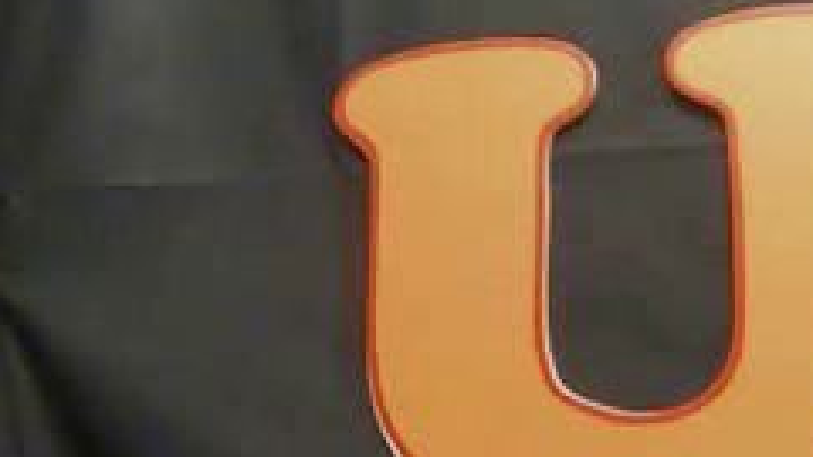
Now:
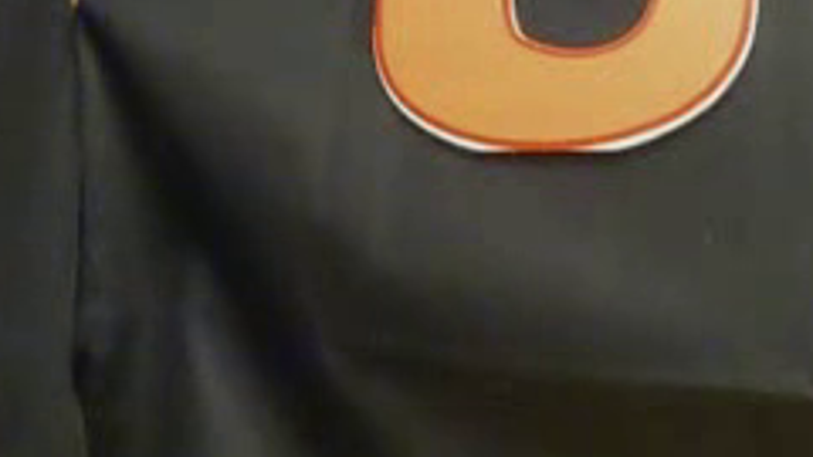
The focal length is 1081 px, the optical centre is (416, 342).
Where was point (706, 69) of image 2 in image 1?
[808, 444]
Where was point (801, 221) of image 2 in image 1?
out of view
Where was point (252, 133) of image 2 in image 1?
out of view
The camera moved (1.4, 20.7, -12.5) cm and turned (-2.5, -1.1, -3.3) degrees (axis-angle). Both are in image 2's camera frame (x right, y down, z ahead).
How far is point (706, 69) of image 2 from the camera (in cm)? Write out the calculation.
Same point in image 1: (808, 444)
Lens distortion: too large to triangulate
Depth by eye ≈ 56.4 cm
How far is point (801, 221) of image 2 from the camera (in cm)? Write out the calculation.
Same point in image 1: out of view, so can't triangulate
Depth by eye ≈ 54.3 cm
